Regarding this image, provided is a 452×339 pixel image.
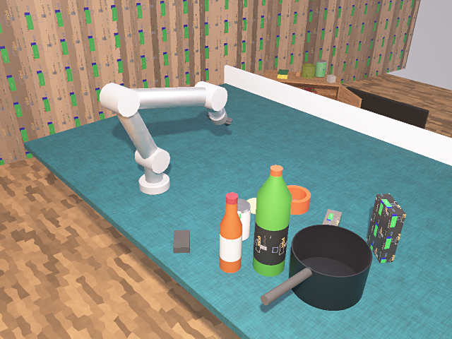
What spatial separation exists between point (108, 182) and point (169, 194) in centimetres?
23.9

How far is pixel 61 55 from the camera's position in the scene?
3.335 m

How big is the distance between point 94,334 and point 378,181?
4.858ft

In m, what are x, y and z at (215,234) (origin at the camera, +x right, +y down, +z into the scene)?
(-0.031, 0.196, 1.310)

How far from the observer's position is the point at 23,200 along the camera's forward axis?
9.900 ft

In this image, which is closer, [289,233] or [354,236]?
[354,236]

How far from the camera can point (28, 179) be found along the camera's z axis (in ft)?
10.697

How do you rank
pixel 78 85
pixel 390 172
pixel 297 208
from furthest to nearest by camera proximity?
pixel 78 85 → pixel 390 172 → pixel 297 208

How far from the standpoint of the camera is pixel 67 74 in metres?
3.423

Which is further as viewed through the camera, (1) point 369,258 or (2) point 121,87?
(2) point 121,87

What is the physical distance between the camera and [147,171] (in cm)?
147.0

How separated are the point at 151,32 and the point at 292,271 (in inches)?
119.69

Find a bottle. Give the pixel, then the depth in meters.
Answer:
(231,236), 1.105 meters

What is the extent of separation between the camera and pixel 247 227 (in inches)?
49.86

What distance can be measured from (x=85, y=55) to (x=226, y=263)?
9.172ft

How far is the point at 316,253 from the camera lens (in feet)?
3.990

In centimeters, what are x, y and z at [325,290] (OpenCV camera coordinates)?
(23.7, 28.9, 102.8)

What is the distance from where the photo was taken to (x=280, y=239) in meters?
1.099
